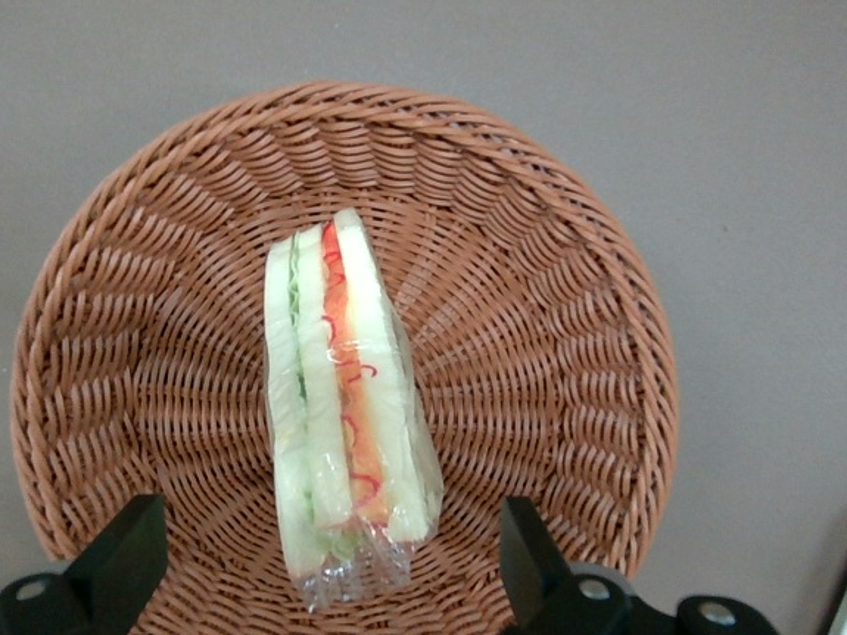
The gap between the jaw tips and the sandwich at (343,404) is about 1.7 inches.
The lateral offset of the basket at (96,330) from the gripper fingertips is 4.7 inches left.
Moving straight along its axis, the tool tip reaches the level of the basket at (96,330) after 4.4 inches.
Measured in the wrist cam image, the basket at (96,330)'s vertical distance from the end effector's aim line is 1.2 inches up.
